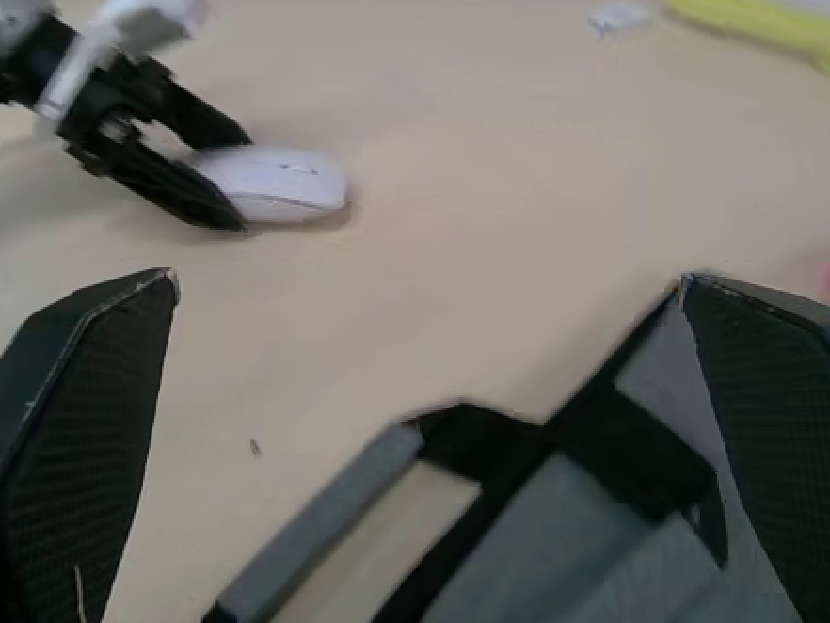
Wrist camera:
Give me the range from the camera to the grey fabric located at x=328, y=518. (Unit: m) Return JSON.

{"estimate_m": 0.251}

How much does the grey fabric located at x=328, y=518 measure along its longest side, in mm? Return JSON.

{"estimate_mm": 88}

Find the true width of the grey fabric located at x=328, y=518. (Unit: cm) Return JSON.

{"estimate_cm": 1.6}

